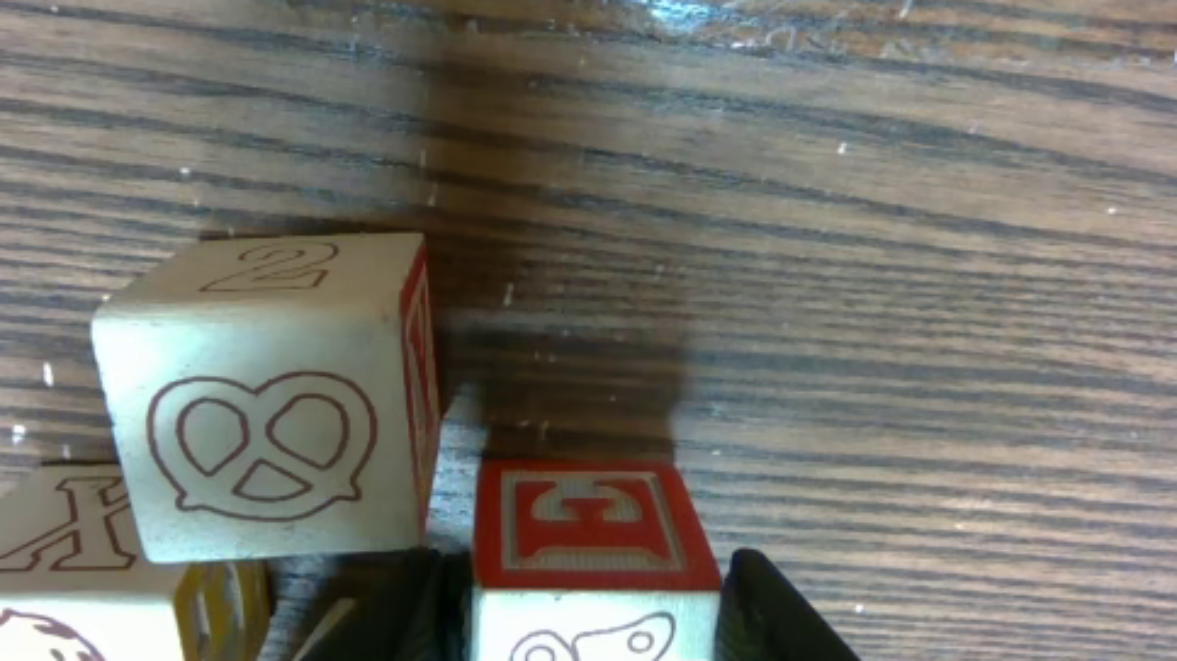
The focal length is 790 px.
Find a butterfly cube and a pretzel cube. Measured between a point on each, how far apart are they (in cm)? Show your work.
Butterfly cube: pixel (594, 618), depth ≈ 8.6 cm
Pretzel cube: pixel (266, 431), depth ≈ 8.1 cm
Difference across the image ≈ 4.0 cm
Depth difference = 8.6 - 8.1 = 0.5 cm
Straight-line distance = √(difference across the image² + depth difference²) = √(4.0² + 0.5²) = 4.0 cm
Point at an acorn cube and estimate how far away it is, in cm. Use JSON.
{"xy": [49, 659], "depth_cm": 8.9}
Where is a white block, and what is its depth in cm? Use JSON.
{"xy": [310, 506], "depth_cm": 8.4}
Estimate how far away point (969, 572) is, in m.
0.130
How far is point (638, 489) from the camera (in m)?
0.103
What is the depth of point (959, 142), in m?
0.106
